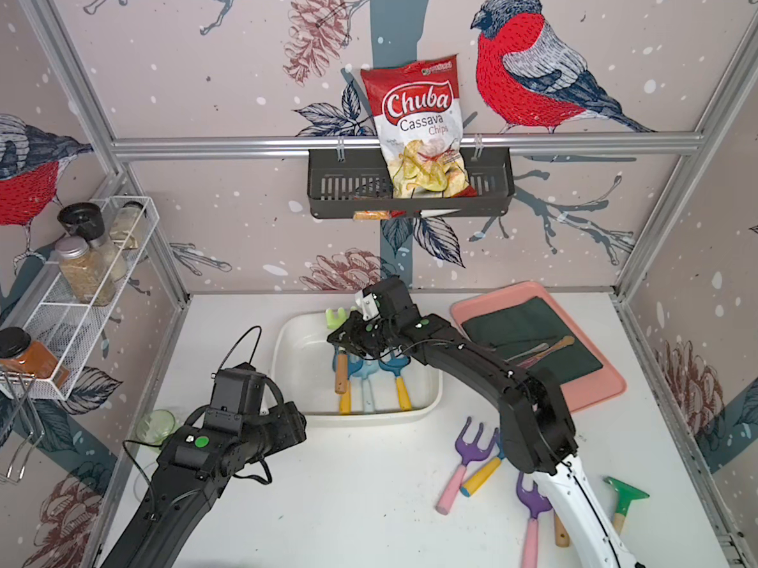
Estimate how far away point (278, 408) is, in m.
0.71
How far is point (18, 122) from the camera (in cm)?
74.1
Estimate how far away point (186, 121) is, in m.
0.93
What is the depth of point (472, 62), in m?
0.86
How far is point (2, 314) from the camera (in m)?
0.71
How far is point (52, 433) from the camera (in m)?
0.81
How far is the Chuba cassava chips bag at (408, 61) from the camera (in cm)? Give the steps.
Opposite edges: (361, 68), (455, 54)
Physical size ≈ 17.6 cm
Size in the image = √((455 - 361)² + (68 - 54)²) = 95 px
Focal length ≈ 460 px
Depth = focal length · physical size / size in the image = 460 · 17.6 / 95 = 85.2 cm
